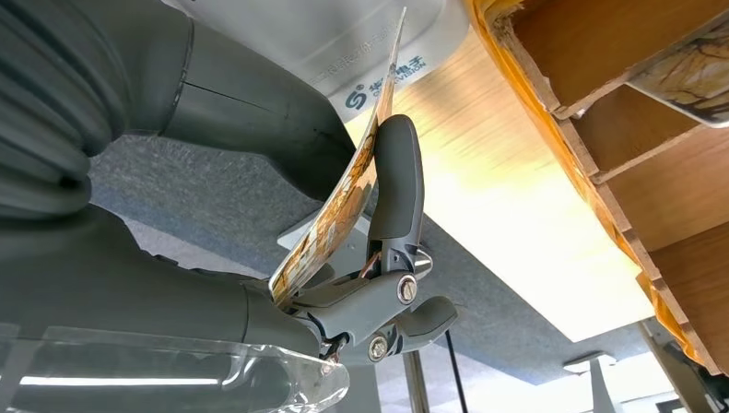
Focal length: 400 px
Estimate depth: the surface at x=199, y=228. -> 57.3 in
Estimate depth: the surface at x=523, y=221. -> 12.0 in
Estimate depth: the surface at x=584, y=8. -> 5.2 in
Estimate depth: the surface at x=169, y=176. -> 49.4 in
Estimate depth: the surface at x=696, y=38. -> 4.1 in
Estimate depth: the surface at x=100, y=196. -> 50.9 in
